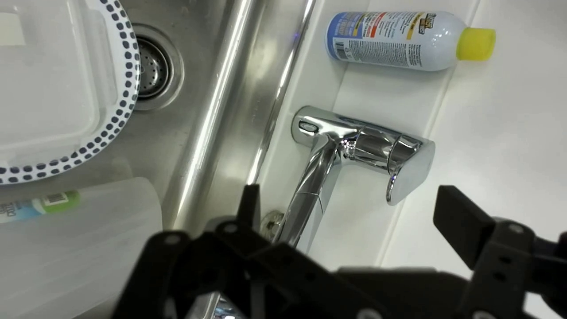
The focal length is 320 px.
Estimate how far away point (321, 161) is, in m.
0.376
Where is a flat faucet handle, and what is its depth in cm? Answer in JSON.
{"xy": [411, 173], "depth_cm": 32.7}
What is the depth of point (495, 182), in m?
0.370
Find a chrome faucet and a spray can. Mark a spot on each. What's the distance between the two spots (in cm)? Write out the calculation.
Chrome faucet: pixel (372, 144), depth ≈ 38.3 cm
Spray can: pixel (399, 40), depth ≈ 37.9 cm
Difference in the image plane ≈ 12.6 cm
Depth difference = 38.3 − 37.9 = 0.4 cm
Distance = √(difference in the image plane² + depth difference²) = √(12.6² + 0.4²) = 12.6 cm
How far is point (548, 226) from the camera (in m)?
0.335
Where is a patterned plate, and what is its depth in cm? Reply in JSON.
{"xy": [119, 111], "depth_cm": 42.0}
